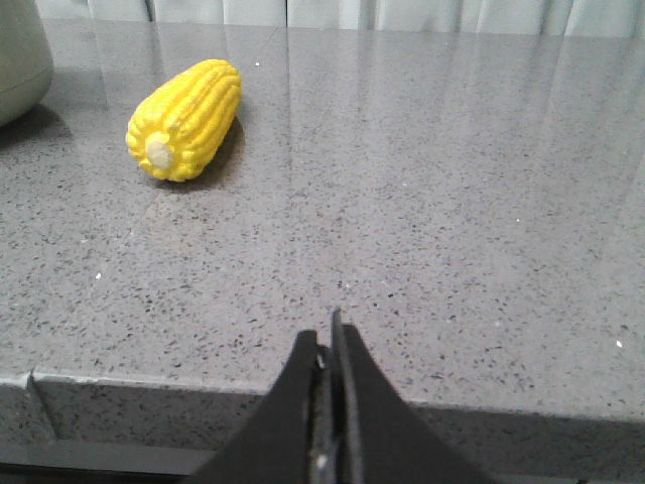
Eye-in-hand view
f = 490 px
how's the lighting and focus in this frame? The lighting is fairly even and the countertop is clear enough to see its speckles.
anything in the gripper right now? No, nothing visible
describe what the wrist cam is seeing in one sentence A yellow toy-like ear of corn lies on a speckled grey stone countertop, with part of a rounded greyish object at the upper left and a dark gripper at the bottom.
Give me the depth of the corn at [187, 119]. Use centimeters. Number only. 28.6
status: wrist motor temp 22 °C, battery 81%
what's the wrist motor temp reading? The wrist motor temp is 22 °C.
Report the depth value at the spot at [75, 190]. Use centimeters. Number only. 29.9
